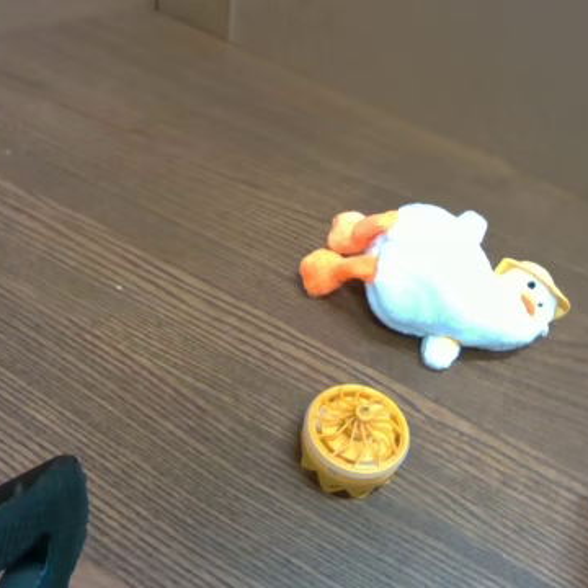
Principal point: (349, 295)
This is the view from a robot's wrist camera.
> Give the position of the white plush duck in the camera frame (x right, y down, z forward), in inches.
(2.3, 0.1, 12.2)
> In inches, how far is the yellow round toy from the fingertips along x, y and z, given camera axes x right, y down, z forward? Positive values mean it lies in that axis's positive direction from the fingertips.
(0.2, 1.1, 6.1)
